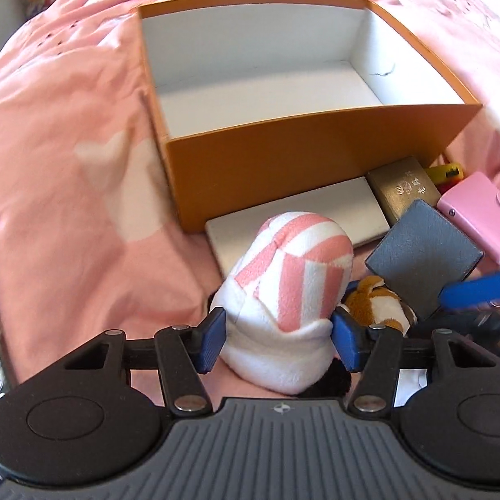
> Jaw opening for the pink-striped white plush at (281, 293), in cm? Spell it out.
six centimetres
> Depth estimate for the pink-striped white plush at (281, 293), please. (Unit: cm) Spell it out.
thirteen centimetres
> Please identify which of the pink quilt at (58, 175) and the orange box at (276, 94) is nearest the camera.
the pink quilt
